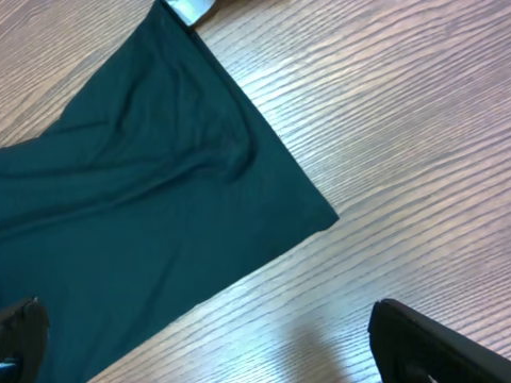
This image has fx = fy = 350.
<question>Say whether the dark cloth at (110, 218) is less than 60 centimeters from the pincer tips.</question>
<answer>yep</answer>
